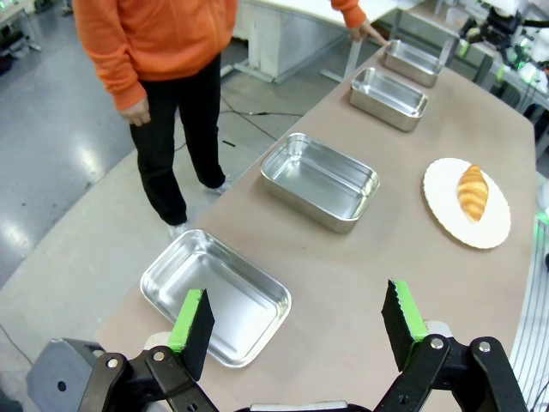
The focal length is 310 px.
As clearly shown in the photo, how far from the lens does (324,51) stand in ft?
8.43

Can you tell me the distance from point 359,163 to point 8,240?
200.3cm

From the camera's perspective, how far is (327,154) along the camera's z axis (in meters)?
0.56

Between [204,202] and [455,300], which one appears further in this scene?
[204,202]

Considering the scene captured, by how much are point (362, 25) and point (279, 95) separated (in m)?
1.43

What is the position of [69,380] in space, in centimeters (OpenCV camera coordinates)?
(-62.7, 51.9, 70.0)

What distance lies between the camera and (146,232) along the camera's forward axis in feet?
4.99

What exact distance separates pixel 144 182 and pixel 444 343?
4.179ft

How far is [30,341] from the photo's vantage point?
1132 mm

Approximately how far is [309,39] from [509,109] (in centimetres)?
188.2

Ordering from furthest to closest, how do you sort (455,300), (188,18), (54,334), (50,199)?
(50,199) > (54,334) > (188,18) > (455,300)

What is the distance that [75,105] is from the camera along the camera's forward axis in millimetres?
2061

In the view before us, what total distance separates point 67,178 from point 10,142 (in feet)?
2.96

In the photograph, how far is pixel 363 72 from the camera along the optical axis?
717 mm

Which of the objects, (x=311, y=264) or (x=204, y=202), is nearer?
(x=311, y=264)

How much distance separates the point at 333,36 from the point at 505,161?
2417 millimetres

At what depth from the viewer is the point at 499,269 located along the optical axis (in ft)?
1.60

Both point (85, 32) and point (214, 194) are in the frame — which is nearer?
point (85, 32)

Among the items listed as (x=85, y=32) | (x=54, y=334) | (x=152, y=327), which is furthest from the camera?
(x=54, y=334)

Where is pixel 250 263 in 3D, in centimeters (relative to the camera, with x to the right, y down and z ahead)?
(-3.3, 7.2, 41.7)

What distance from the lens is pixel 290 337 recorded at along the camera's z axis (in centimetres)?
41.7

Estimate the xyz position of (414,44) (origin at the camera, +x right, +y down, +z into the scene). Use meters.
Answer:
(1.638, -1.939, 3.014)

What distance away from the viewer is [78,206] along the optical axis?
157.8cm
